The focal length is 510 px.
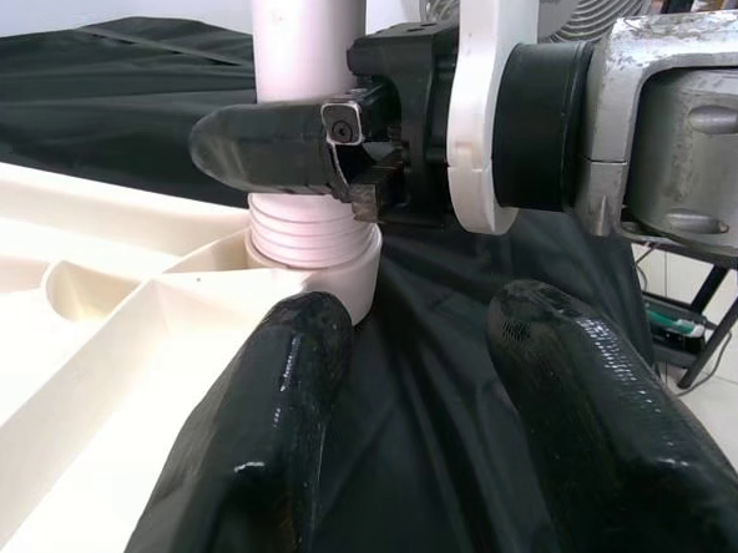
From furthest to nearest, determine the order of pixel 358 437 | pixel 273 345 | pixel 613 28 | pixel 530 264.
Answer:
pixel 530 264
pixel 358 437
pixel 613 28
pixel 273 345

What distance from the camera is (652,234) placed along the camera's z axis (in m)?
0.114

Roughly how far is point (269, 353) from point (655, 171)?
8.9 centimetres

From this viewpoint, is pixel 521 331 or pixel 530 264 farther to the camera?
pixel 530 264

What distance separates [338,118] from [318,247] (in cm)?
7.2

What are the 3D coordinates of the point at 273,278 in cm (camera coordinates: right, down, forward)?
(-3.5, 0.1, 18.7)

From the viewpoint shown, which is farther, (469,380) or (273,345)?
(469,380)

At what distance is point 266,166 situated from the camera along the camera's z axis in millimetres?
143

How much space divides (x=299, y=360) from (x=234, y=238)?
14.7cm

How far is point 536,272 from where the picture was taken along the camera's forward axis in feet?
0.914

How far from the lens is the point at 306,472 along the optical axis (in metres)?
0.063

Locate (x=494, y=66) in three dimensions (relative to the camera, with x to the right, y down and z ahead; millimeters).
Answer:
(28, -47, 113)

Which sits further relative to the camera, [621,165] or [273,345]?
[621,165]

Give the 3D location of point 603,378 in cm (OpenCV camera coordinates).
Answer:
(2.9, 1.3, 6.2)

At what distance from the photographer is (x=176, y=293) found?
186 mm

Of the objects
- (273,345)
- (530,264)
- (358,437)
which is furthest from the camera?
(530,264)

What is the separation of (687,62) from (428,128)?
0.055 metres

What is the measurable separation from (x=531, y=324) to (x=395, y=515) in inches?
4.77

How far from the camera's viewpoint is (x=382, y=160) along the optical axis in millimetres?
139

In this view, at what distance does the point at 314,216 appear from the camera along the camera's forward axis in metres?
0.178

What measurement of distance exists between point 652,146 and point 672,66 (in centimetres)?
1.6

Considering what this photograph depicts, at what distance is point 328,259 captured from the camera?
0.194m

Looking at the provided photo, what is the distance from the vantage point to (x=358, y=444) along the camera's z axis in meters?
0.195
